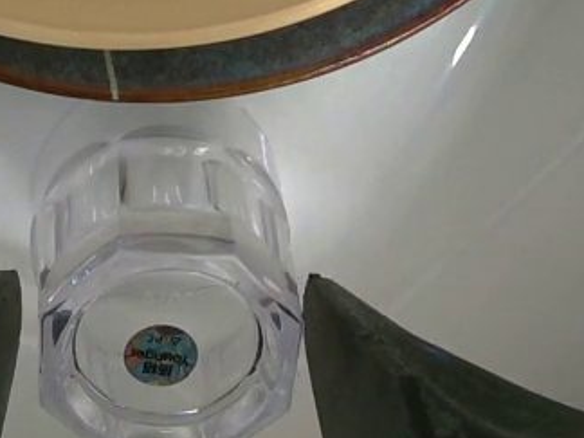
Depth comparison between point [188, 393] and point [355, 260]: which is farther?
Point [355, 260] is farther.
Depth comparison between point [410, 249] and point [556, 365]: which is farther?
Point [410, 249] is farther.
Depth comparison between point [20, 67] and point [69, 118]: which is farther?
Point [69, 118] is farther.
From the camera, how far is point [89, 53]?
I'd say 13.7 cm.
need distance point [355, 260] to point [20, 67]
roughly 10.0 cm
